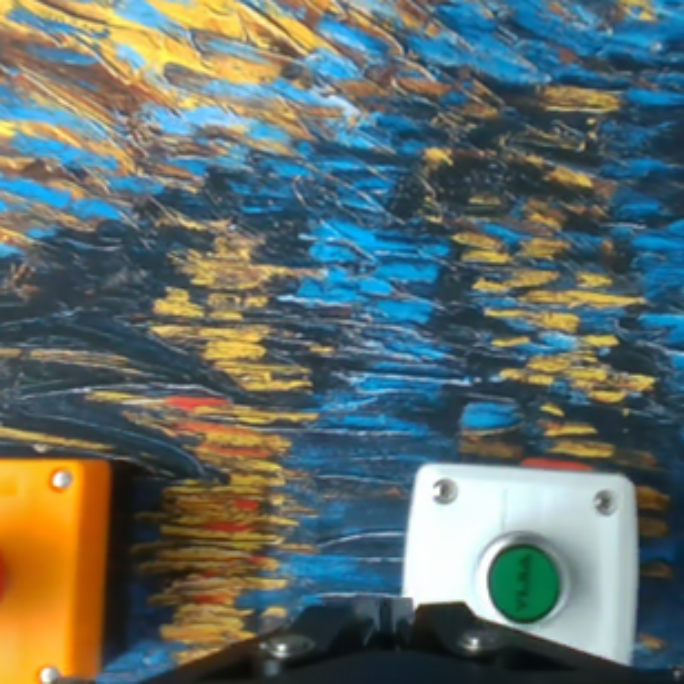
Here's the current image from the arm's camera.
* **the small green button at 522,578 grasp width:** 2.3cm.
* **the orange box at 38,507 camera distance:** 33.9cm.
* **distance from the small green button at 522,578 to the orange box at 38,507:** 16.3cm.
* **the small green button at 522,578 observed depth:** 31.3cm.
